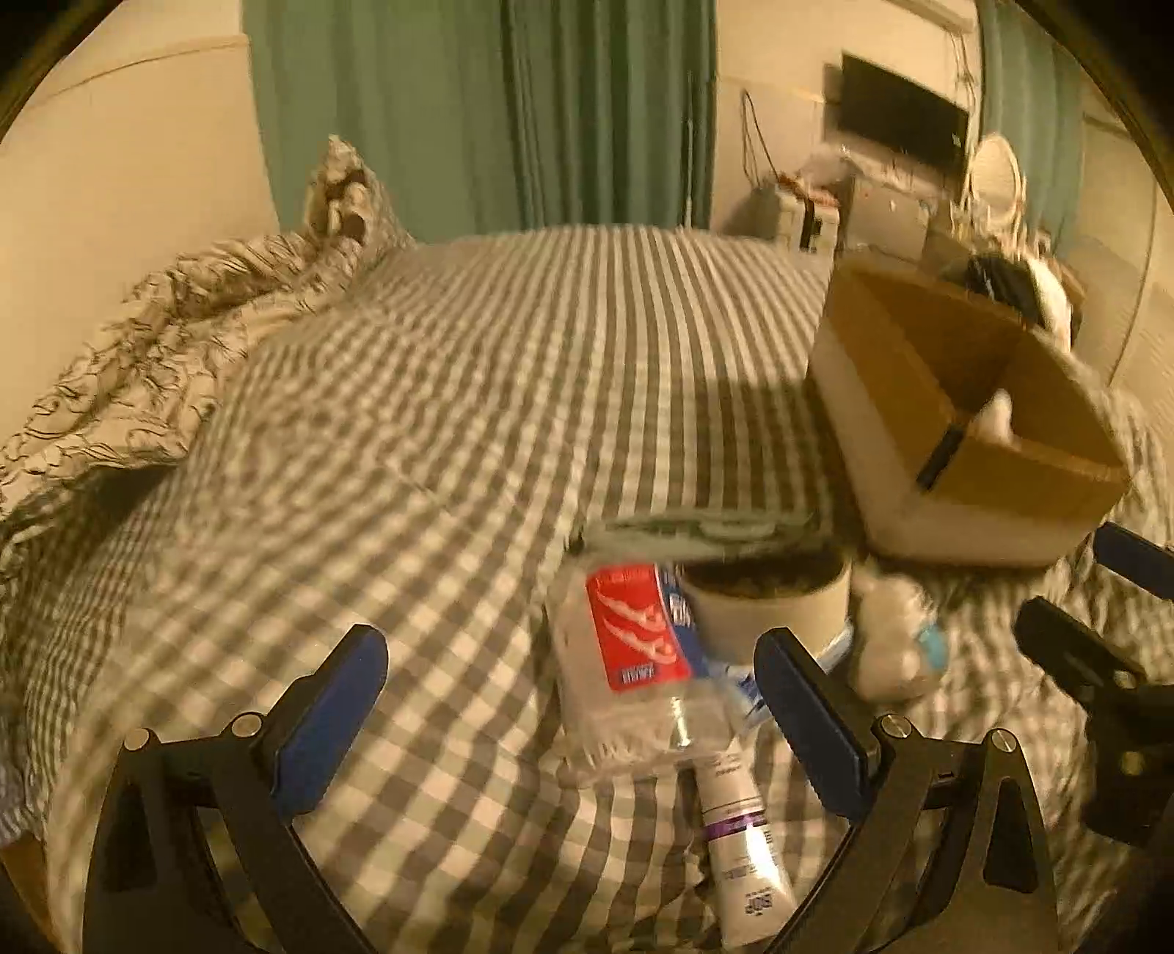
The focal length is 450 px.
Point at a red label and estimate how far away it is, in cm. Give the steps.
Position in the image: (642, 654)
Edge pixels: (596, 636), (667, 617)
Apparent span = √((667 − 596)² + (636 − 617)²) = 73 px
Actual span ≈ 2.7 cm
Depth = focal length × actual span / apparent span = 450 × 2.7 / 73 = 16.6 cm
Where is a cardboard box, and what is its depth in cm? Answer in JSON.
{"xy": [910, 352], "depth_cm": 16.8}
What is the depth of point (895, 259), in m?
1.318
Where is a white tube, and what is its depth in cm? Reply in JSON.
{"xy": [723, 783], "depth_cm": 15.3}
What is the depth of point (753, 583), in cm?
18.8
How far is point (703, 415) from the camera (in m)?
0.311
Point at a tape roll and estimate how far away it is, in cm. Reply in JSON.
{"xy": [797, 591], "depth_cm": 17.0}
